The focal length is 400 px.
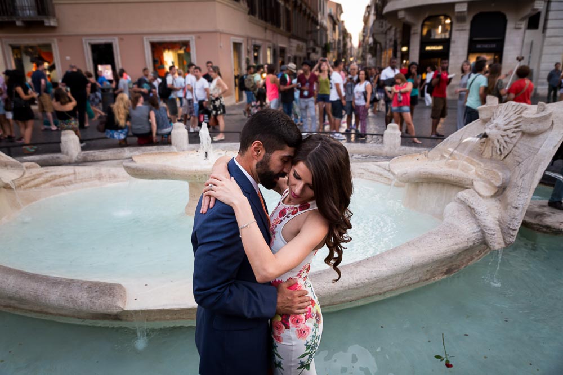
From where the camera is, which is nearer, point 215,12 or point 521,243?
point 521,243

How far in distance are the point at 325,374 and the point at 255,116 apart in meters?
1.81

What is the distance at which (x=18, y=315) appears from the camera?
3.09 meters

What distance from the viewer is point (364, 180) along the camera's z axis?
598 cm

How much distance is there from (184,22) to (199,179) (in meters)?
14.7

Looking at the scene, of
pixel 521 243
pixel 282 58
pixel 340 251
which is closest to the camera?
pixel 340 251

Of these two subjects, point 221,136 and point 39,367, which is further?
point 221,136

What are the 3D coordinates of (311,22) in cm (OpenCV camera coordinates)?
(374, -2057, 4972)

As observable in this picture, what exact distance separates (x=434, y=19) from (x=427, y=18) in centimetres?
38

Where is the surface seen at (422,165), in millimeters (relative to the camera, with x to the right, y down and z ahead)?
(1686, -262, 4781)

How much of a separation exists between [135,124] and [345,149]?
7800mm

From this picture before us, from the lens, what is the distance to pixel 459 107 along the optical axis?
9188 millimetres

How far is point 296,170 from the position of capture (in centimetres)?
149

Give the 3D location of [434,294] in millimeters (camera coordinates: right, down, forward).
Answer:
(1272, 890, 3330)

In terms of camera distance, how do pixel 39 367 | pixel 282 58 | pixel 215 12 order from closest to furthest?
pixel 39 367 → pixel 215 12 → pixel 282 58

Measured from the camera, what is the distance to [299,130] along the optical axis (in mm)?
1562

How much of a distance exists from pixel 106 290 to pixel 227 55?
1699 centimetres

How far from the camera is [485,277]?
11.8 feet

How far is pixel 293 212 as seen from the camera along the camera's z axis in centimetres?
160

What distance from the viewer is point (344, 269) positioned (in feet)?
9.50

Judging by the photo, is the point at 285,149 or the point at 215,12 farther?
the point at 215,12

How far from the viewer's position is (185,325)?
2.86 metres

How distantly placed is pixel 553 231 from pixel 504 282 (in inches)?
50.8
